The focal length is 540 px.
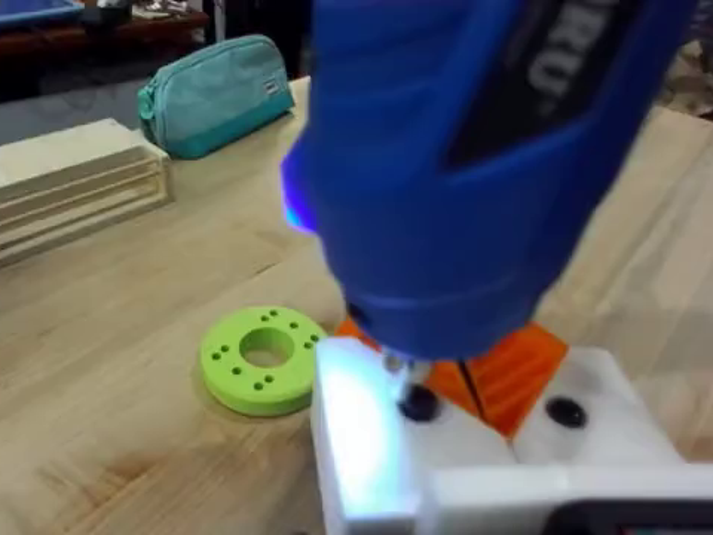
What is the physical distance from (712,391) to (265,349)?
32.0 centimetres

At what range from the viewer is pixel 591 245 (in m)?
0.547

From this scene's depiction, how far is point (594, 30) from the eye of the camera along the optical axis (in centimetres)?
7.9

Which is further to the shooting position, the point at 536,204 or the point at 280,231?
the point at 280,231

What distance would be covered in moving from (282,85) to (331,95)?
2.210 ft

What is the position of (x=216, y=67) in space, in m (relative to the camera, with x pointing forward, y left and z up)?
(0.618, 0.163, 0.232)

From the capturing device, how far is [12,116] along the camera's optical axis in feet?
4.029

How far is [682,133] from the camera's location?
2.657 ft

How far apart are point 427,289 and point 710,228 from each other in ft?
2.006

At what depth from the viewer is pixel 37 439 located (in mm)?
307

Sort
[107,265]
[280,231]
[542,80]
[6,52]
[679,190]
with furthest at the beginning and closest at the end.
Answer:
[6,52] → [679,190] → [280,231] → [107,265] → [542,80]

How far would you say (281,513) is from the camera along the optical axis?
29.2 cm

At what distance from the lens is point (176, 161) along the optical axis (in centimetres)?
60.1

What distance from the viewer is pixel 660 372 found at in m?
0.418

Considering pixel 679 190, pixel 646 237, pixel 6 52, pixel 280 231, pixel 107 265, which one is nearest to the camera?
pixel 107 265

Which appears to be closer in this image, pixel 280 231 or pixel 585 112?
pixel 585 112

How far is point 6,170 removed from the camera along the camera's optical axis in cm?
44.9

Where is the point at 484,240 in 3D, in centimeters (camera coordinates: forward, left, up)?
(9.5, -2.2, 0.5)

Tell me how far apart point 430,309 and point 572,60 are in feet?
0.162

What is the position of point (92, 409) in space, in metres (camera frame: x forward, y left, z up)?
(0.328, 0.167, -0.090)

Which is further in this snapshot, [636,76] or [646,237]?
[646,237]

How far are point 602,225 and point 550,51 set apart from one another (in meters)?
0.549

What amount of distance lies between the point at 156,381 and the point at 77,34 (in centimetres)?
126.3
